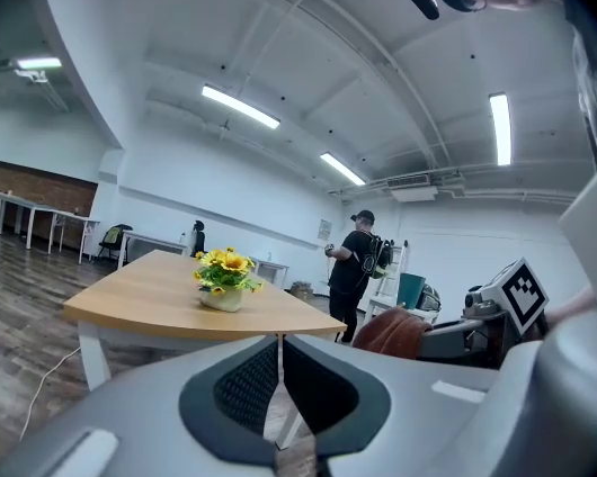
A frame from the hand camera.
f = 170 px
nearer of the surface at (x=256, y=129) and the surface at (x=376, y=199)	the surface at (x=256, y=129)
the surface at (x=211, y=168) depth estimate	10.2 ft
closest to lens, the surface at (x=152, y=127) or the surface at (x=416, y=282)	the surface at (x=416, y=282)
depth at the surface at (x=400, y=154)	9.9 ft
